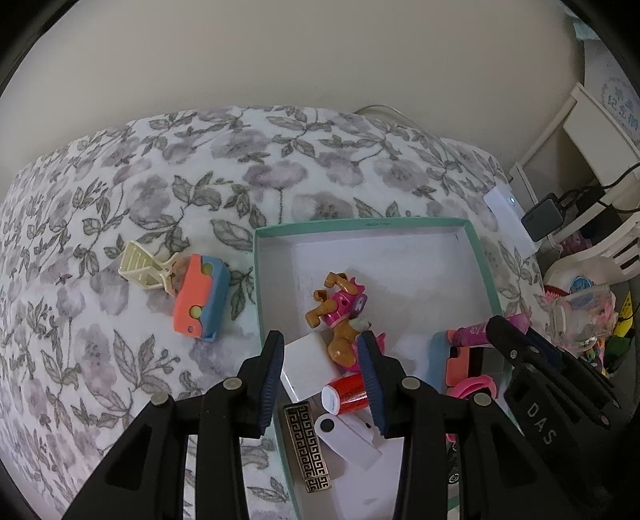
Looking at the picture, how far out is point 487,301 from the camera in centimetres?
22.1

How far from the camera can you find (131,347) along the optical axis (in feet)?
0.575

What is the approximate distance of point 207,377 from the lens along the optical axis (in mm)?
180

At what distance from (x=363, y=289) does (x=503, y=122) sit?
0.468 m

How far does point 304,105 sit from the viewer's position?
0.340 metres

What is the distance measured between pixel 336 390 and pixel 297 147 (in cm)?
27.5

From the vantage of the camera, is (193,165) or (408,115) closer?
(193,165)

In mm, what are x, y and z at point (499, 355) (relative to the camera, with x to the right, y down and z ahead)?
(176, 79, 183)

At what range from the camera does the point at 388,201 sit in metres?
0.268

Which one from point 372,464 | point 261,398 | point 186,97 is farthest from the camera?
point 186,97

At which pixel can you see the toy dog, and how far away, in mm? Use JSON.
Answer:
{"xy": [340, 320], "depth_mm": 182}

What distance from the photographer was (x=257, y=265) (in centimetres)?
19.6

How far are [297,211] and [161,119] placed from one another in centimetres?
31.5

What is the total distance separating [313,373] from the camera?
0.544 feet

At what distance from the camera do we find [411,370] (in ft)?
0.657

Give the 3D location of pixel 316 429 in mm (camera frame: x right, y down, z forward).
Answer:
(-1, 104, 143)

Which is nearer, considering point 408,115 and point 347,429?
point 347,429

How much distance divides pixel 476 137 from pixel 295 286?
469 millimetres

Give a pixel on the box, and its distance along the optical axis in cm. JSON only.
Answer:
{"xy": [478, 256], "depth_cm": 23.1}
